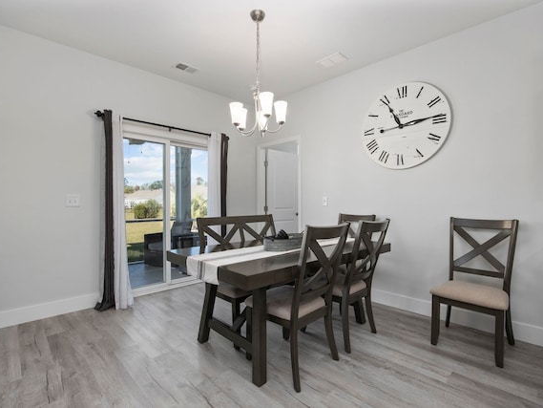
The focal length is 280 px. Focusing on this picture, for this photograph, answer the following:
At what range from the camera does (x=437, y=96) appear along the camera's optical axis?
279 cm

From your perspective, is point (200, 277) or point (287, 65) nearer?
point (200, 277)

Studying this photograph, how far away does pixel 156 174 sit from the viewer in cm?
352

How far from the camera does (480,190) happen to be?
2589 mm

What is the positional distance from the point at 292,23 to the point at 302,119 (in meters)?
1.59

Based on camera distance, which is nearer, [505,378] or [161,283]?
[505,378]

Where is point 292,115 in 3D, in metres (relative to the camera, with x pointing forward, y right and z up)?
(4.11, 0.30, 1.29)

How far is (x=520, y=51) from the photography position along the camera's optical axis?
2402 millimetres

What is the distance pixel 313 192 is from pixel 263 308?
2367 millimetres

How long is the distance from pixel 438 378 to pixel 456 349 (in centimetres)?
51

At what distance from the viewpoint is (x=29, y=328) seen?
245 cm

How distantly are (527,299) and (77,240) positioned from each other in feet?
13.7

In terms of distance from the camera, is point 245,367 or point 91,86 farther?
point 91,86

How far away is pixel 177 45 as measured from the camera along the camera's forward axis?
279 cm

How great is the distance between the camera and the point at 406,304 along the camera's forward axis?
3026 mm

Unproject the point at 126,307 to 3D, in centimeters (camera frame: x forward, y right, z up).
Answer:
(295, -154, -109)

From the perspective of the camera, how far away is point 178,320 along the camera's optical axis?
265 centimetres

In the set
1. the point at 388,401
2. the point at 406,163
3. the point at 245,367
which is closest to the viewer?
the point at 388,401

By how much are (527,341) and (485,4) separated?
272 centimetres

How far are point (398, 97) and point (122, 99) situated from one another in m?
3.07

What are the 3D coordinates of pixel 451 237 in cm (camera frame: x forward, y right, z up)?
(261, 162, -30)

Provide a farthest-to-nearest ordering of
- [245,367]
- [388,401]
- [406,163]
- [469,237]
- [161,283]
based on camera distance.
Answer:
[161,283]
[406,163]
[469,237]
[245,367]
[388,401]

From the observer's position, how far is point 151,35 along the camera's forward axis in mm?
2621
